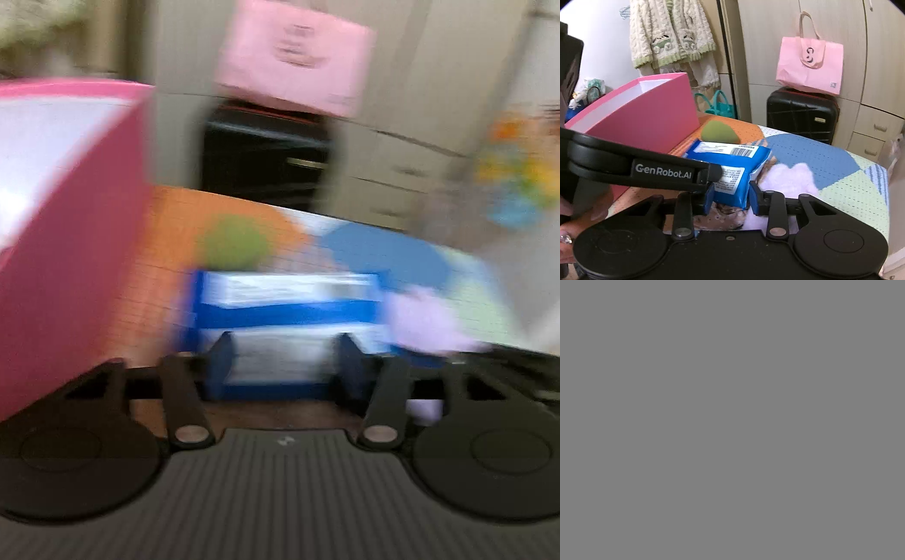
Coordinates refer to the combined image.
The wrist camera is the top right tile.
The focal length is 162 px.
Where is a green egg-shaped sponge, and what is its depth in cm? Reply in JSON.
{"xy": [719, 131], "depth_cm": 23.7}
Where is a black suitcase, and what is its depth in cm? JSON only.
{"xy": [801, 114], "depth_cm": 66.4}
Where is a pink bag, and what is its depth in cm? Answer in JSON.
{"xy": [810, 62], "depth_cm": 59.1}
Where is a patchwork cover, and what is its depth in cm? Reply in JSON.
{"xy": [818, 157], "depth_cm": 20.7}
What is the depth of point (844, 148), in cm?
84.5
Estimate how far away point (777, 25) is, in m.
0.630
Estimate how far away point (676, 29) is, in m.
0.755
